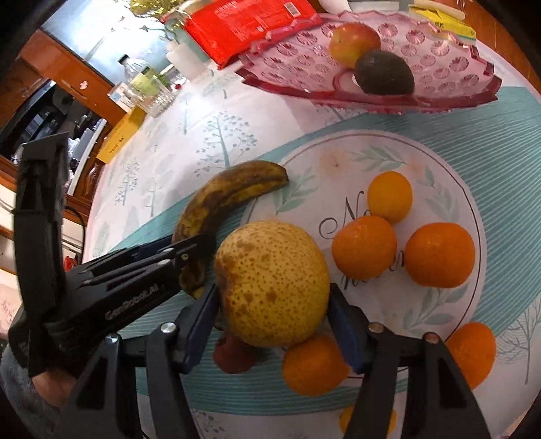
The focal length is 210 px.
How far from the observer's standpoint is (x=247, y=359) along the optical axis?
117 mm

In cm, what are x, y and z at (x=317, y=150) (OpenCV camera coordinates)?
(4.2, -7.4, 17.1)

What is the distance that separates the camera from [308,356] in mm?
92

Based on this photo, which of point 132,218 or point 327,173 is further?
point 132,218

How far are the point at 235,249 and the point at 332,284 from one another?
0.190 feet

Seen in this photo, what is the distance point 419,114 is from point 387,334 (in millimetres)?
199

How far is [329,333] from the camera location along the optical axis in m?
0.12

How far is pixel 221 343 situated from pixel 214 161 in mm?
188

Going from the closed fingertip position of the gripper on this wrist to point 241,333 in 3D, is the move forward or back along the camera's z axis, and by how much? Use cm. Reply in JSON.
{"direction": "back", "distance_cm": 3.5}

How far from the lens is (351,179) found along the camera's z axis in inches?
5.91

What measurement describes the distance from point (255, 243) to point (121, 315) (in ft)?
0.25

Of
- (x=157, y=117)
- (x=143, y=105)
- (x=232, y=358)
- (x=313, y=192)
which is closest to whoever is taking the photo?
(x=232, y=358)

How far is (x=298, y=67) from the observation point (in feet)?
0.63

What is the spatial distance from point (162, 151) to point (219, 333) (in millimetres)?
298

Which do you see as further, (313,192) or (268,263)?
(313,192)

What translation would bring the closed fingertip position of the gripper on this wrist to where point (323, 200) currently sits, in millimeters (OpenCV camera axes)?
(39, -61, 25)

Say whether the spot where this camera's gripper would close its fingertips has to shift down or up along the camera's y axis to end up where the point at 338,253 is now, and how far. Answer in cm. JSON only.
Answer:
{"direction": "up", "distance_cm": 2.5}

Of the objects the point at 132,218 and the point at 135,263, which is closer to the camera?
the point at 135,263

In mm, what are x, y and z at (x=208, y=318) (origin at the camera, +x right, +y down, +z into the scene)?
(-31, 43, 94)

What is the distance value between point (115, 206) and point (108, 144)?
0.28 m

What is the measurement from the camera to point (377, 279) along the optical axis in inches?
4.76

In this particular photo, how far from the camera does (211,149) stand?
23.3 centimetres

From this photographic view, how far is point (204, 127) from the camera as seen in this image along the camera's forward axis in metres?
0.26

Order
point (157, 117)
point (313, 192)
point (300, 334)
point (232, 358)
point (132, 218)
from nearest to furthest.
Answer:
point (300, 334) < point (232, 358) < point (313, 192) < point (132, 218) < point (157, 117)

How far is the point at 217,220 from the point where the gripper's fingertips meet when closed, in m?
0.08

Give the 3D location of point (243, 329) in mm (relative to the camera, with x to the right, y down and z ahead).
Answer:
(-13, 47, 93)

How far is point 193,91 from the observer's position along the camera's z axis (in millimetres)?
347
